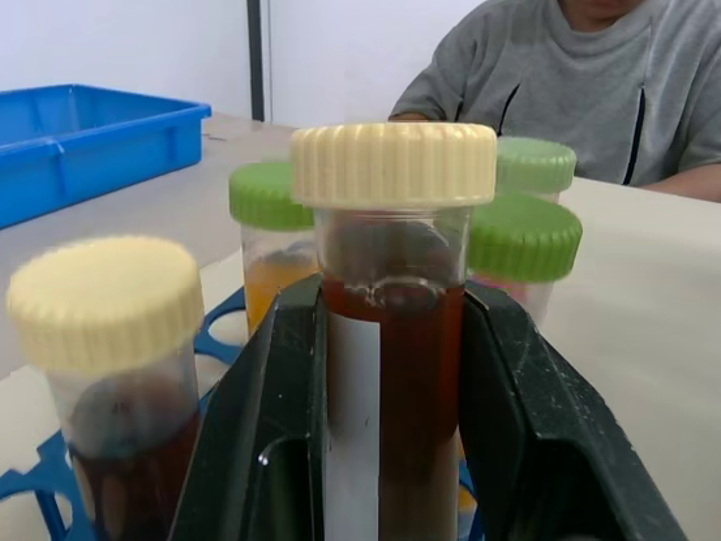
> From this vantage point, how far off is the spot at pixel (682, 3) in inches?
~29.3 inches
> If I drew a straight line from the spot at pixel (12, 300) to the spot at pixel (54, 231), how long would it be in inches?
~13.3 inches
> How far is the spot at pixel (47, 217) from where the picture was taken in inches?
~16.0 inches
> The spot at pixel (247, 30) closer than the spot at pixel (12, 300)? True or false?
False
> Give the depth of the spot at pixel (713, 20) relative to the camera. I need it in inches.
~28.8 inches
